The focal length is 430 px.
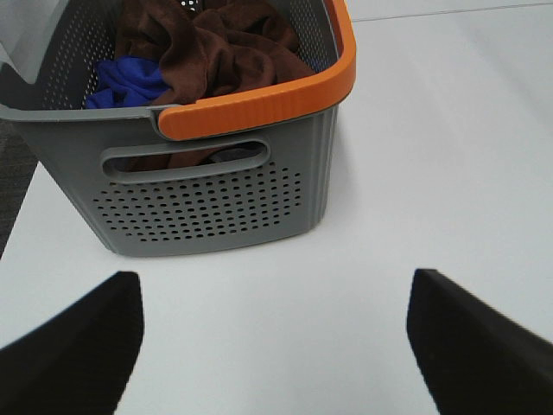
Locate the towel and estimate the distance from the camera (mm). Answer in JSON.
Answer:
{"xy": [216, 51], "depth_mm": 434}

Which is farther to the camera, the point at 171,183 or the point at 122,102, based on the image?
the point at 122,102

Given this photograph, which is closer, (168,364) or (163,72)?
(168,364)

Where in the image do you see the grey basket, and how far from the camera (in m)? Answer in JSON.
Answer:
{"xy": [206, 208], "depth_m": 0.361}

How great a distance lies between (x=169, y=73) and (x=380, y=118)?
0.858 feet

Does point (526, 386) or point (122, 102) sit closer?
point (526, 386)

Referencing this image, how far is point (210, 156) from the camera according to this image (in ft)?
1.098

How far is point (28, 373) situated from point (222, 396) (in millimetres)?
297

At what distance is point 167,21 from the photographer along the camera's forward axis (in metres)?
0.434

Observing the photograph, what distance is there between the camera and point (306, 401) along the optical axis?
1.081ft

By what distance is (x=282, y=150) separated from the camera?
0.322m

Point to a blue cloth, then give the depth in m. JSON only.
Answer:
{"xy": [130, 81], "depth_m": 0.465}

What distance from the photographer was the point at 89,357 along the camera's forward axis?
89 mm

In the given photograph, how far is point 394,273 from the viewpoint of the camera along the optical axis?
396 mm

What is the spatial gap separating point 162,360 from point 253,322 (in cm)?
8.0

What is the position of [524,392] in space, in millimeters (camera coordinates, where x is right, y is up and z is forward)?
(41, -33, 71)

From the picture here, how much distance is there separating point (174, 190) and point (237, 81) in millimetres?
172

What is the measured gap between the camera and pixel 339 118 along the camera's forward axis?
0.544 meters

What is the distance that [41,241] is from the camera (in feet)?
1.450

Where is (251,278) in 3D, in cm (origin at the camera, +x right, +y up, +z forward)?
(-2.2, -8.5, 40.1)
